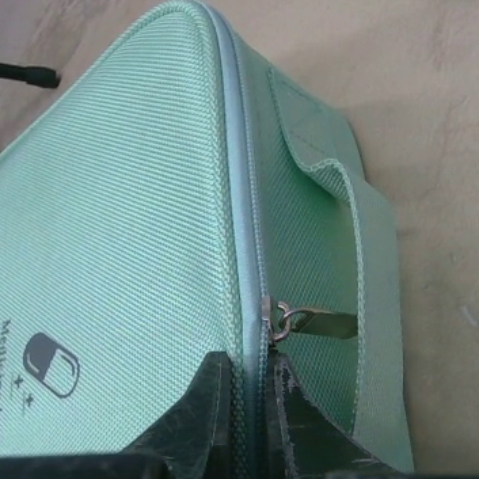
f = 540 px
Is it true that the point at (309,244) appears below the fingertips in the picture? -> No.
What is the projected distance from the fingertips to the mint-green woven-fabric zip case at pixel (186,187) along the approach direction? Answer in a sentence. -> The along-axis distance from the fingertips to the mint-green woven-fabric zip case at pixel (186,187) works out to 0.044 m.
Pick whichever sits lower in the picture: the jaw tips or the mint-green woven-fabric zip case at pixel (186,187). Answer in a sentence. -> In the picture, the jaw tips appear lower than the mint-green woven-fabric zip case at pixel (186,187).
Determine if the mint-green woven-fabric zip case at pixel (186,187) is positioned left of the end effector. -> Yes
